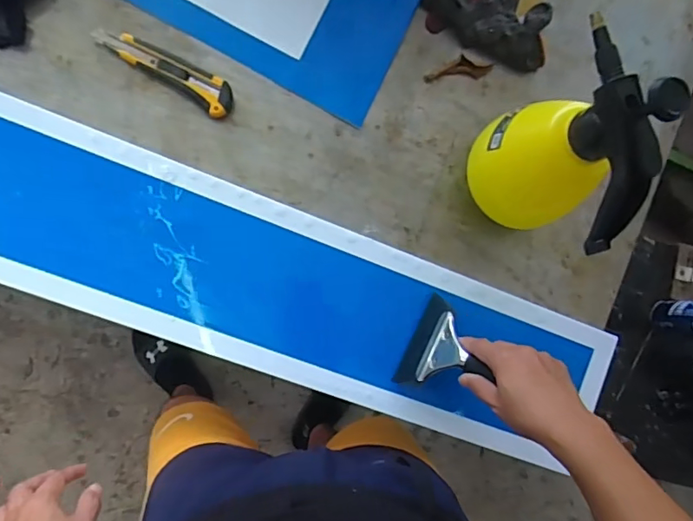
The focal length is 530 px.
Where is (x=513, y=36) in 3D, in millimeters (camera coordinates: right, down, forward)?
(215, -283, 681)

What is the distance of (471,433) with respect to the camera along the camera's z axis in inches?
24.69

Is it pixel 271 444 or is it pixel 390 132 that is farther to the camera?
pixel 271 444

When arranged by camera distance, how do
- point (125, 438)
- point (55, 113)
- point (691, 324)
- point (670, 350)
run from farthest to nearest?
point (125, 438) > point (670, 350) > point (691, 324) > point (55, 113)

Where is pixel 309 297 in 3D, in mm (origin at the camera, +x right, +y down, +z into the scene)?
(-49, 50, 708)

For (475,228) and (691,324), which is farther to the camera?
(691,324)

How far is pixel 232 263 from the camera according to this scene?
0.68 metres

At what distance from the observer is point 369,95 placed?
0.68 m

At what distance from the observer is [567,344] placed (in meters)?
0.69

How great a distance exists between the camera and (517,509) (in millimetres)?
1425

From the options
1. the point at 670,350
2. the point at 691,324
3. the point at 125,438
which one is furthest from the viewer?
the point at 125,438

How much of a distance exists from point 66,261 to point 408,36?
50.2 centimetres

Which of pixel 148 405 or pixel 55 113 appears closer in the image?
pixel 55 113

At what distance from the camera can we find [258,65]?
67.1cm

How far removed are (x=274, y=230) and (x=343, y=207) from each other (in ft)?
0.30

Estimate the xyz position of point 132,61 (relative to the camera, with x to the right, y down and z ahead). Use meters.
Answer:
(-0.244, -0.226, 0.643)

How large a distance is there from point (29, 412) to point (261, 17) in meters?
1.11

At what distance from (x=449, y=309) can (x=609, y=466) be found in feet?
0.83

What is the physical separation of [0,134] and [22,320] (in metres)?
0.82

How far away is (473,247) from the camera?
2.278ft

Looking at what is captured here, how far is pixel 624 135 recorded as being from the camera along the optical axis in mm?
442

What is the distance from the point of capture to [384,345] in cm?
70.7

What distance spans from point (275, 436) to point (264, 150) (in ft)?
2.94
